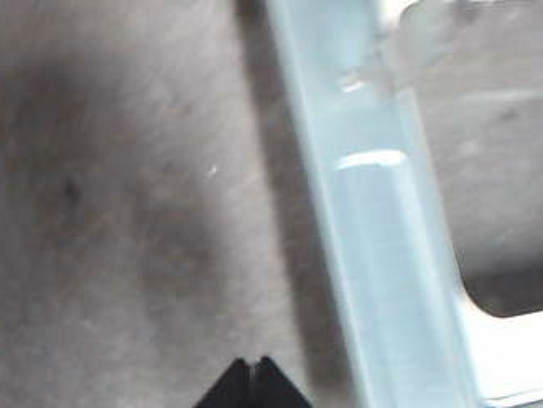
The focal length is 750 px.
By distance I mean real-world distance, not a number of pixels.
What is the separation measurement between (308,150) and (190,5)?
0.247 feet

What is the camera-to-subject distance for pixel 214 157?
0.728ft

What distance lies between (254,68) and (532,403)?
0.125 meters

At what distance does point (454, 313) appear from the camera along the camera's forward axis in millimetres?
186

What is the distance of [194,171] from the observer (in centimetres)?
21.9

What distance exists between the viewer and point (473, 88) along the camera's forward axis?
0.257m

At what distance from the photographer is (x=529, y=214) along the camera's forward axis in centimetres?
24.9

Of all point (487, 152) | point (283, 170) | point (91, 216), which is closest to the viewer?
point (91, 216)

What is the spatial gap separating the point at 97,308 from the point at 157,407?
0.100 feet

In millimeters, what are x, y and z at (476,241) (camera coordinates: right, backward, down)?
(65, -241, 12)

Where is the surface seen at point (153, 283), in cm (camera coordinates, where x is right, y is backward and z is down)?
(-3.3, -20.6, 2.2)

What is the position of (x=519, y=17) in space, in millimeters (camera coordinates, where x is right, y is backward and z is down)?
(89, -271, -67)

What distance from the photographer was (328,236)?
0.183 metres

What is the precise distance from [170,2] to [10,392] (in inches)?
4.86

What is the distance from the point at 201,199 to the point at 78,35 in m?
0.061

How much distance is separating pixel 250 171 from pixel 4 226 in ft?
0.236

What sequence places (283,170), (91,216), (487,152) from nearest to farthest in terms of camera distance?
(91,216)
(283,170)
(487,152)

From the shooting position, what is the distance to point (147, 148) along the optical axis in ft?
0.709

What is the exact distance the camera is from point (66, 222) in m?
0.204

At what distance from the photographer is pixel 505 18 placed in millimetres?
269

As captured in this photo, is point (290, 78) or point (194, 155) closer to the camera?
point (290, 78)

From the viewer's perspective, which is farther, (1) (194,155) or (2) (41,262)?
(1) (194,155)

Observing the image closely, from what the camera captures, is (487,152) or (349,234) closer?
(349,234)
